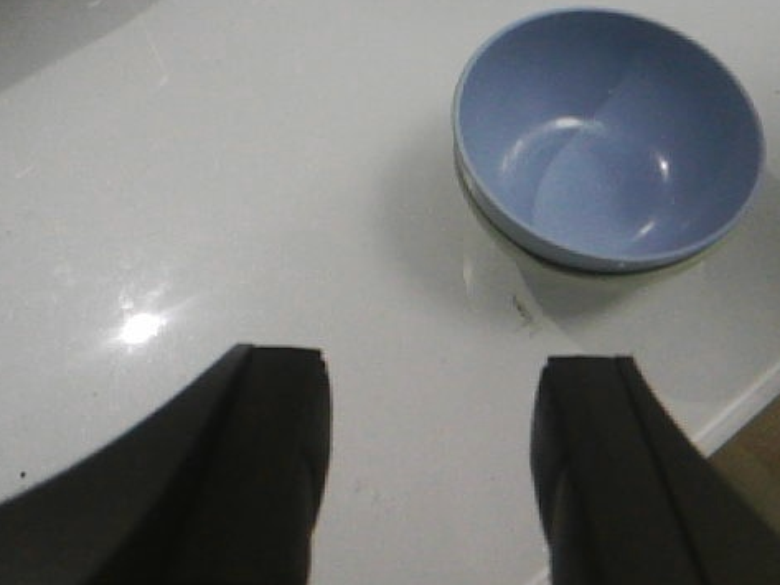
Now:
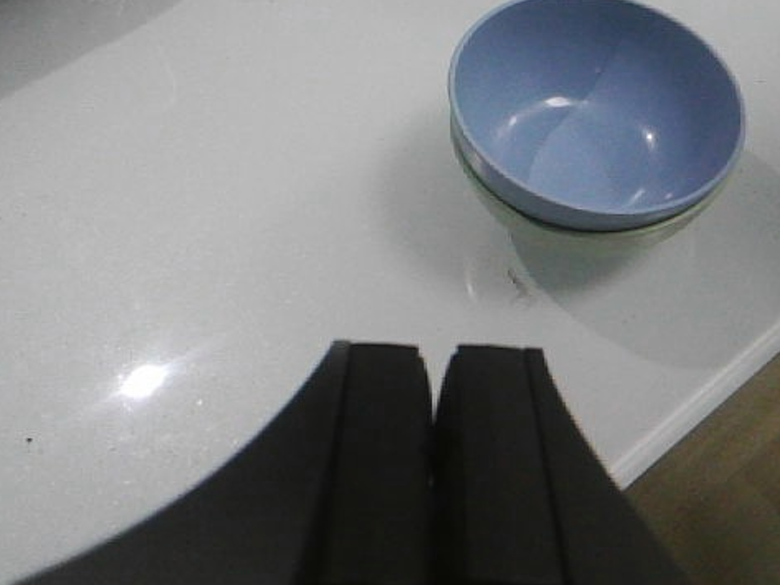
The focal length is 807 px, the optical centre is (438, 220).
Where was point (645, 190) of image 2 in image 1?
[656, 222]
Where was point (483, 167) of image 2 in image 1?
[486, 203]
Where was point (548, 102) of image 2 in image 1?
[555, 124]
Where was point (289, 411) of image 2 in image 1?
on the gripper
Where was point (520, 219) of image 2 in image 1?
[528, 260]
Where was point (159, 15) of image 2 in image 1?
[145, 11]
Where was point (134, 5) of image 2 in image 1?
[119, 0]
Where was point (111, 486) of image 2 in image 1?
hidden
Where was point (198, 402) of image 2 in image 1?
hidden
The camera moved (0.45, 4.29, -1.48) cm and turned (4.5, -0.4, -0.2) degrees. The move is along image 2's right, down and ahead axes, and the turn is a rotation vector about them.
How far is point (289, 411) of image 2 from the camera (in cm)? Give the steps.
Same point in image 1: it moves with the camera, so can't triangulate
Depth by eye: about 9.5 cm
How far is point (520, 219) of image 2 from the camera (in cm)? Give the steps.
Same point in image 1: (528, 260)
Lens distortion: small
Corrected for the turn = (528, 260) rotated by (-4.5, 0.4, 0.2) degrees = (534, 324)
Disparity in y = 324 - 219 = 105 px
Pixels from centre = 324 - 220 = 104 px
Depth = (focal length * move down - pixels from centre * move ahead) / disparity = (807 * 4.29 - 104 * (-1.48)) / 105 = (3462.03 - (-153.92)) / 105 = 3615.95 / 105 = 34.4 cm
